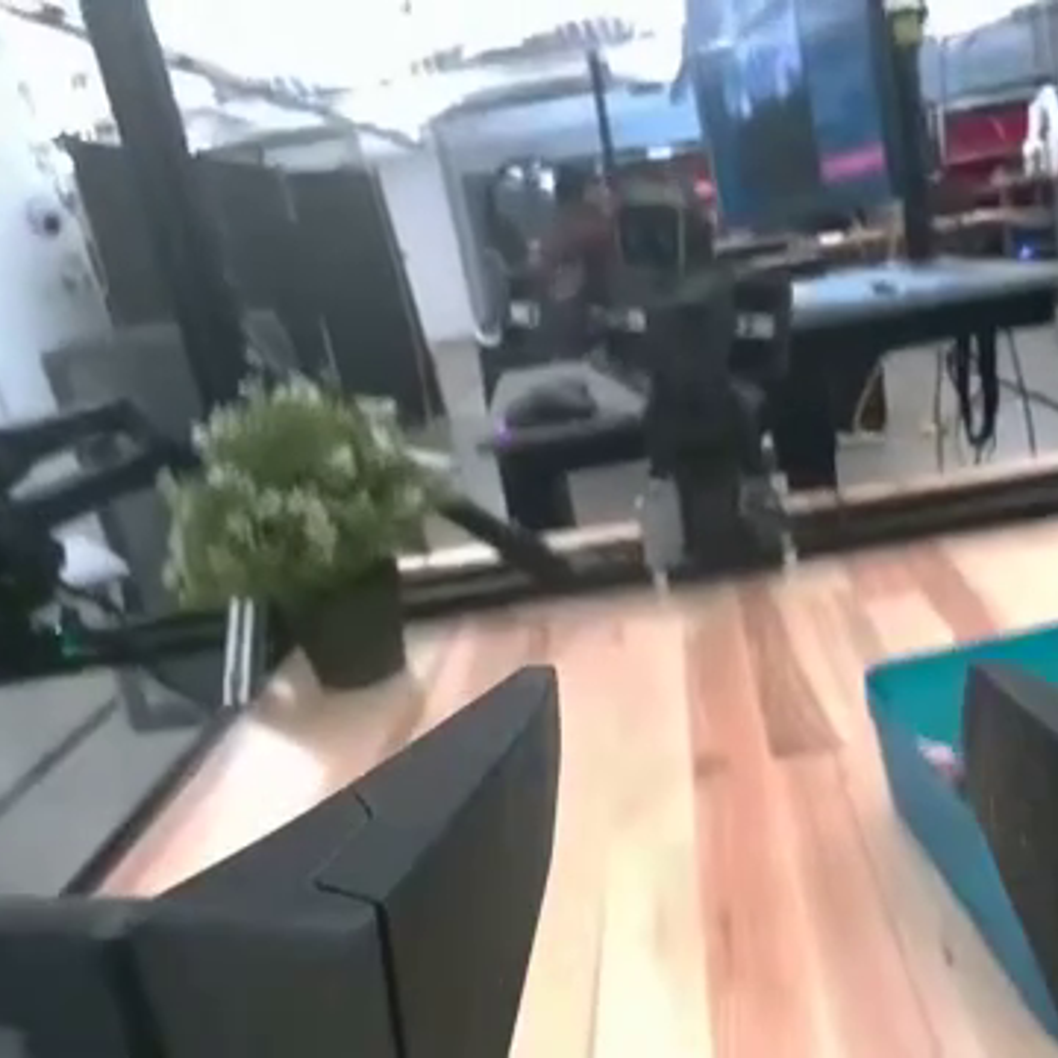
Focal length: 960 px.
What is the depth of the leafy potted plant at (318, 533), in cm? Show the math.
Real size ≈ 14.8 cm
Opposite edges: (171, 509), (403, 547)
Size in pixels = √((403 - 171)² + (547 - 509)²) = 235 px
Distance = focal length × real size / size in pixels = 960 × 14.8 / 235 = 60.5 cm
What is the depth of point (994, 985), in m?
0.350
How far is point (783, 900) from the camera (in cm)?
41.2
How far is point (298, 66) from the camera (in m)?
3.867
